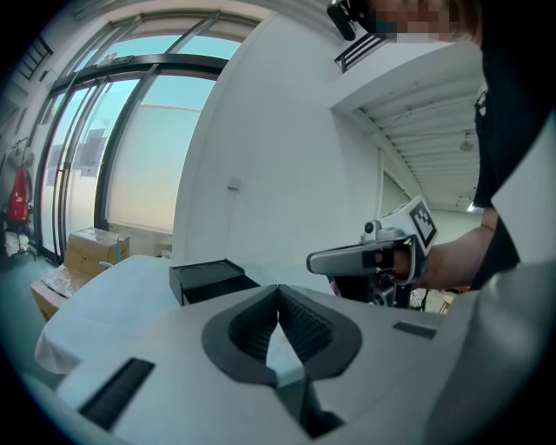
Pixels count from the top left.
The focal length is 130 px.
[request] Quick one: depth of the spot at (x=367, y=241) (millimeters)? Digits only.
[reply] 174
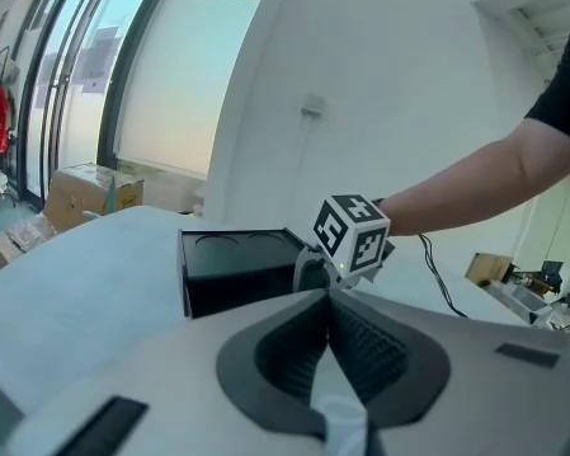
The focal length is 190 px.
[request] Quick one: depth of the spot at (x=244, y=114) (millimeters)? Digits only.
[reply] 733
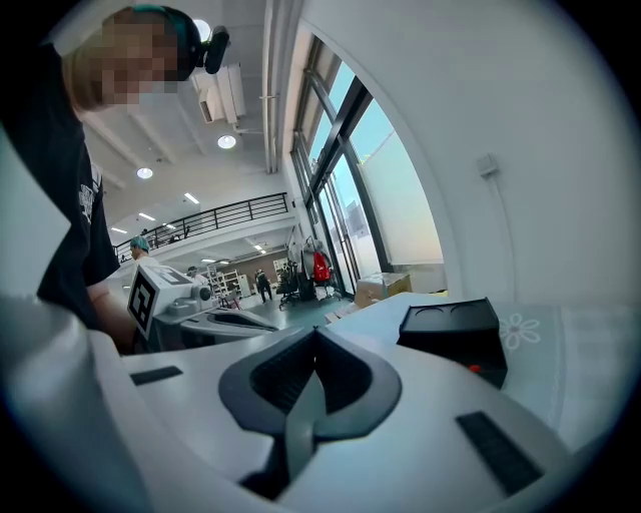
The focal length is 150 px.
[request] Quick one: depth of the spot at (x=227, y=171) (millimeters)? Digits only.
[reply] 4181
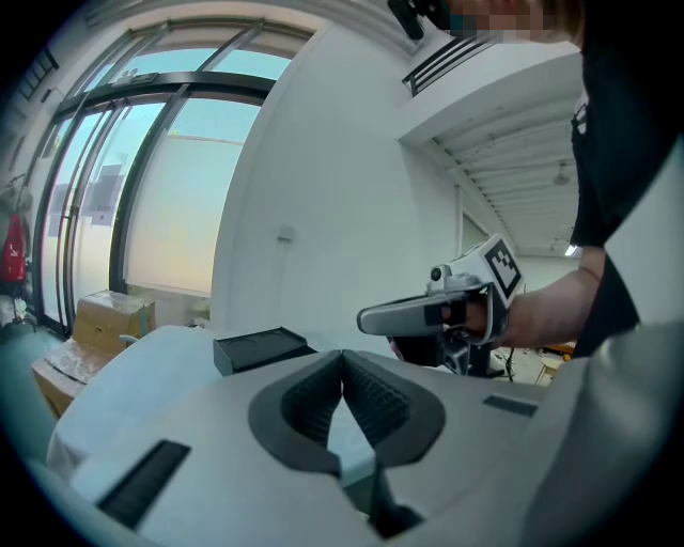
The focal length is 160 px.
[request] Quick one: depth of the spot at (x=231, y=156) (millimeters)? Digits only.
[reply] 960
